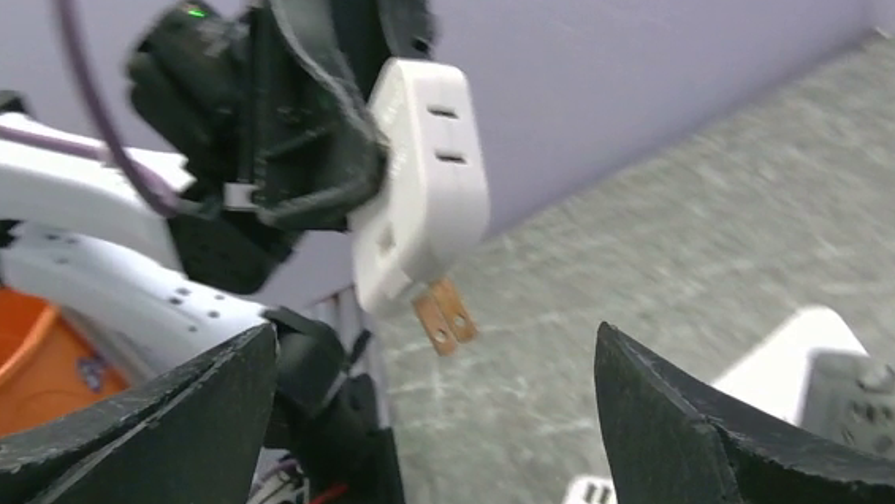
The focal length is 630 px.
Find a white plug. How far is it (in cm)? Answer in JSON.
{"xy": [426, 219], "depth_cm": 14.0}
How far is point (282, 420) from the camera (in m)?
0.458
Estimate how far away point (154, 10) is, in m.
0.606
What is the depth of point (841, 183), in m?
0.561
